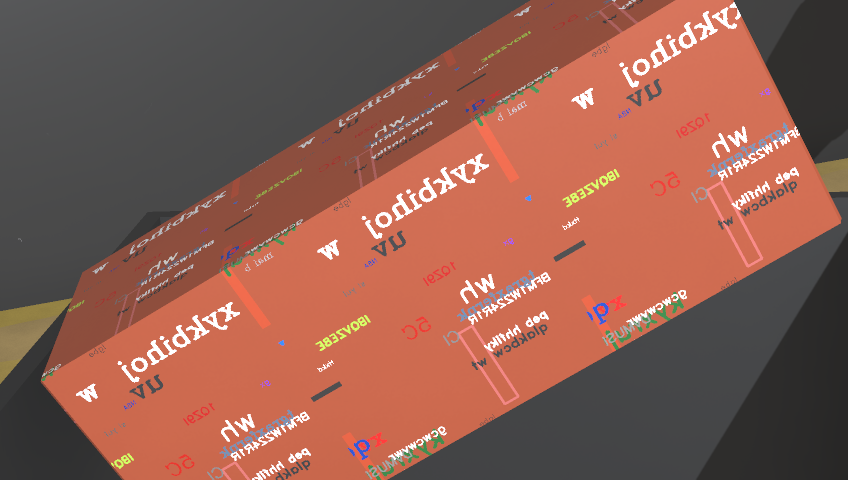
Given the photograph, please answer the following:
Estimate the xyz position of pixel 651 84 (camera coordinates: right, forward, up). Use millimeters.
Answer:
(54, 306, 37)

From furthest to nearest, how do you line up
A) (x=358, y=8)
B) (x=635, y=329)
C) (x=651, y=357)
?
(x=358, y=8) → (x=651, y=357) → (x=635, y=329)

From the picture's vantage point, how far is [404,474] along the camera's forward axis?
48.9 centimetres

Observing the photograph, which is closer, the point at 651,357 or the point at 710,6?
the point at 710,6

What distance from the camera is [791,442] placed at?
18.51 inches

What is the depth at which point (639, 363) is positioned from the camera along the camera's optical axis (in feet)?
1.522

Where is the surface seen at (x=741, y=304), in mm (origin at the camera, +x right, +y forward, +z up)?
(112, 453, -23)

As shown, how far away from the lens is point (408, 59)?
87.4cm

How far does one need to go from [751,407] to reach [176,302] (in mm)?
240

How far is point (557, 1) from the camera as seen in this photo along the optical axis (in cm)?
34.9

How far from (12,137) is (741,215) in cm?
58.9

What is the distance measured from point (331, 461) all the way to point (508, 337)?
5.7cm

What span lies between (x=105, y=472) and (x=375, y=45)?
0.512m

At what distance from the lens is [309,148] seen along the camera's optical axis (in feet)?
1.185

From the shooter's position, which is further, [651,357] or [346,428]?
[651,357]

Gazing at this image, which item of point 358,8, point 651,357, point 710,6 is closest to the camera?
point 710,6

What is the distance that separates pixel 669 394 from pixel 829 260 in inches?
2.94

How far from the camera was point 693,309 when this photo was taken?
455mm

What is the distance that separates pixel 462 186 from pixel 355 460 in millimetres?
80

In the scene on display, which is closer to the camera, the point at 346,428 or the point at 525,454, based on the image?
the point at 346,428

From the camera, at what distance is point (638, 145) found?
311 mm

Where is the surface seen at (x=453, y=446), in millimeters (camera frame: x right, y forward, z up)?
(11, 482, -78)

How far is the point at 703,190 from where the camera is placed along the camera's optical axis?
318 mm
